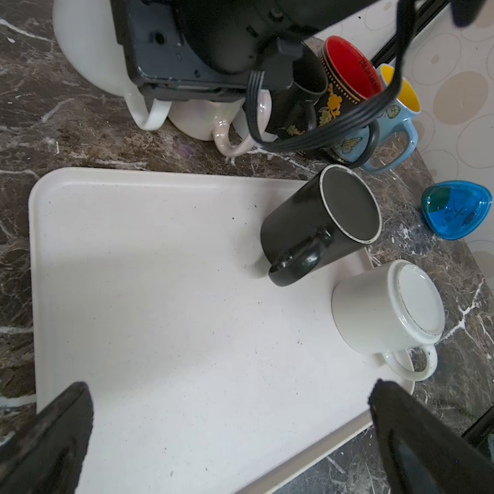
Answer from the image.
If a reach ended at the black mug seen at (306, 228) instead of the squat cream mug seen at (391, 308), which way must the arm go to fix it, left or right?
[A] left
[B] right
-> [B]
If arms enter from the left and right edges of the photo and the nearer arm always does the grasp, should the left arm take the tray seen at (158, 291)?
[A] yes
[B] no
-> [A]
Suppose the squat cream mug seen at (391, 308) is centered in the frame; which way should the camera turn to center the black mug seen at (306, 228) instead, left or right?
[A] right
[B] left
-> [B]
